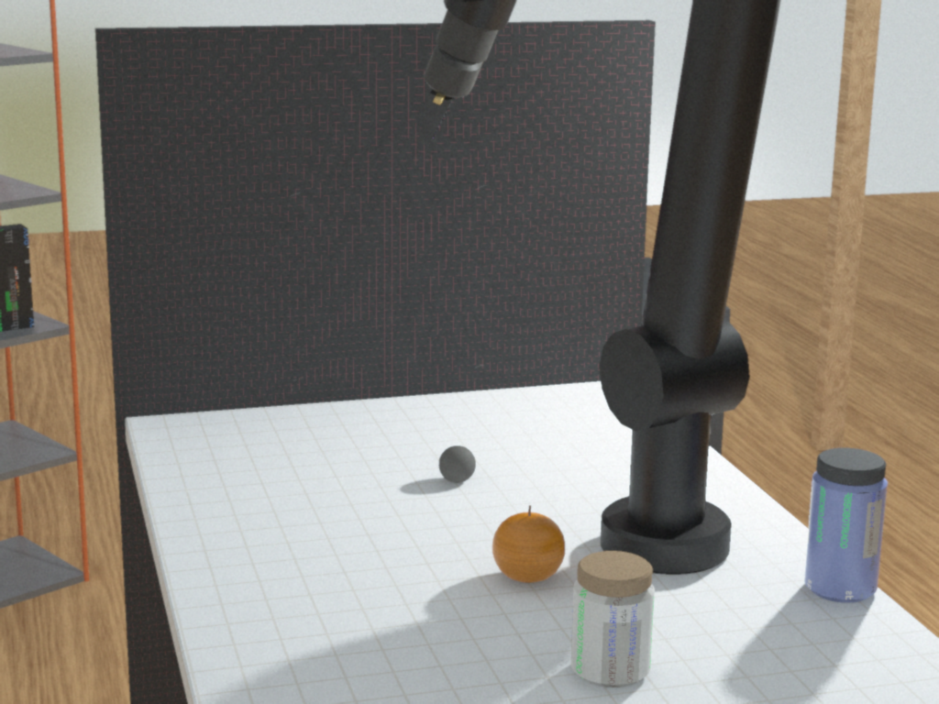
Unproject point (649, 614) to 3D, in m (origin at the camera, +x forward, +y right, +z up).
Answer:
(1.317, 0.144, -0.210)

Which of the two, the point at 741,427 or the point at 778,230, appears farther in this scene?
the point at 778,230

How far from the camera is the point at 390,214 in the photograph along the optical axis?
194.3 centimetres

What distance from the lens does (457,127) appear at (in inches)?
76.18

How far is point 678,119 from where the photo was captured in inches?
56.02

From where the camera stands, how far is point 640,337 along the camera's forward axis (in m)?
1.487

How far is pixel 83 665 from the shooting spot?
2.745 metres

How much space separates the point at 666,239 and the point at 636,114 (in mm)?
565

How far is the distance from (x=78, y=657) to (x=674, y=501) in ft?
5.074

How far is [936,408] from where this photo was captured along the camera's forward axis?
13.372 feet

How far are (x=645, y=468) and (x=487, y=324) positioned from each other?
522mm

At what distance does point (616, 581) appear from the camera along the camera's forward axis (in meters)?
1.296

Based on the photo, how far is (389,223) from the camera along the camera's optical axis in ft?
6.385

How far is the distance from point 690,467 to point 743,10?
42.5 centimetres

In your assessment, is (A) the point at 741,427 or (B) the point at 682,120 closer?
(B) the point at 682,120

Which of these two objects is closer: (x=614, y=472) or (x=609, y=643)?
(x=609, y=643)

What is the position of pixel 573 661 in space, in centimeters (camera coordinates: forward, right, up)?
(133.8, 8.5, -25.1)
